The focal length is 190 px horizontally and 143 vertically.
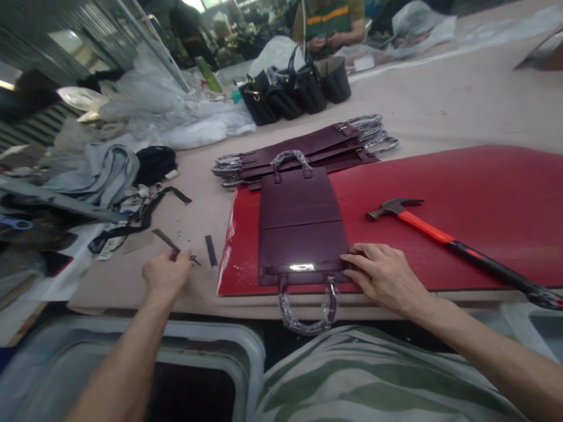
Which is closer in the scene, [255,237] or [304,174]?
[255,237]

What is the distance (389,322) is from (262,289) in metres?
0.248

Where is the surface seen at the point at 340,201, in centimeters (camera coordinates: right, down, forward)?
(13.6, -3.0, 42.5)

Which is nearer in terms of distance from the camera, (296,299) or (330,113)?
(296,299)

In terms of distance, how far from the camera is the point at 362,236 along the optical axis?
36.4cm

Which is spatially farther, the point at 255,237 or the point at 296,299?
the point at 255,237

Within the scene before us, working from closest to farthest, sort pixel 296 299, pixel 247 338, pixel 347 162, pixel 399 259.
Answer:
pixel 399 259 < pixel 296 299 < pixel 247 338 < pixel 347 162

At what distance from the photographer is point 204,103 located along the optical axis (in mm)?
820

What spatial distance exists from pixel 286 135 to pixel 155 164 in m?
0.542

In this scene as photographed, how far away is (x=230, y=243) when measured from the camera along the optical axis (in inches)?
17.26

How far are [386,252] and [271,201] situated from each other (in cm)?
28.6

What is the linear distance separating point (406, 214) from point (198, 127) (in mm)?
877

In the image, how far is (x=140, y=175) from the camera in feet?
2.427

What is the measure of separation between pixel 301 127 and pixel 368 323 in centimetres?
81.5

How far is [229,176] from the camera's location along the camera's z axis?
0.593 m

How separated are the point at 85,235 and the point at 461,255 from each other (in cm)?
92.9

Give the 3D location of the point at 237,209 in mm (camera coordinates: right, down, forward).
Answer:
(-120, -5, 505)

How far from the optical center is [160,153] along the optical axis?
2.513 feet

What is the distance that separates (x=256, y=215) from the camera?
467mm

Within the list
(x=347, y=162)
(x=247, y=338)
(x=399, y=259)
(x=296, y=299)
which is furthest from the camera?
(x=347, y=162)

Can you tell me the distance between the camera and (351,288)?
0.311m

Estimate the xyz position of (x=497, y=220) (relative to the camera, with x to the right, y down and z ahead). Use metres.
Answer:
(0.377, 0.022, 0.320)

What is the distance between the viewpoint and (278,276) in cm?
35.1
